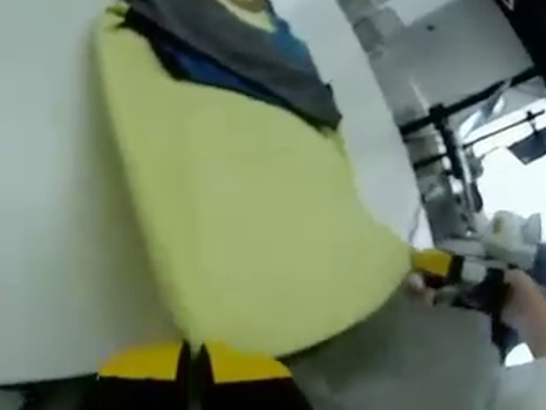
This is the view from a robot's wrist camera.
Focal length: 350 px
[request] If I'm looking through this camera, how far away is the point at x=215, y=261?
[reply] 19.1 cm
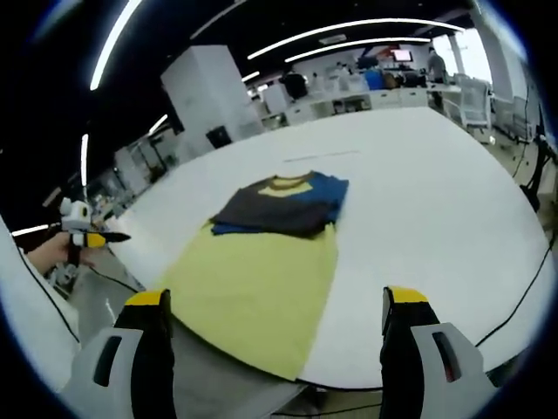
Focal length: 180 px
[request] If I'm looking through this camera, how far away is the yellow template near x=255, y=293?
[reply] 25.5 cm
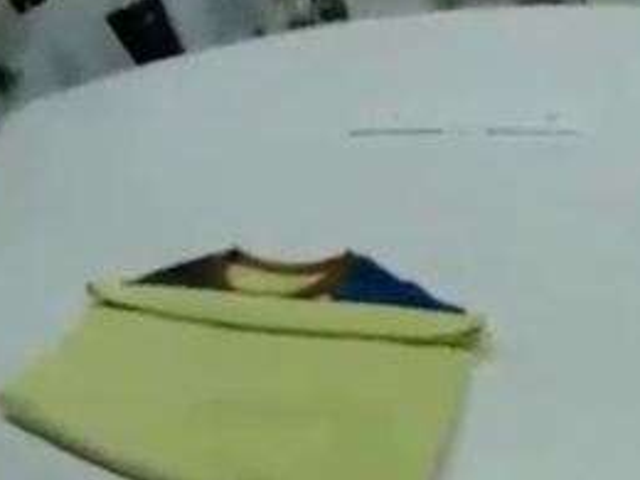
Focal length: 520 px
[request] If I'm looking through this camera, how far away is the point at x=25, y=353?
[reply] 45.6 cm
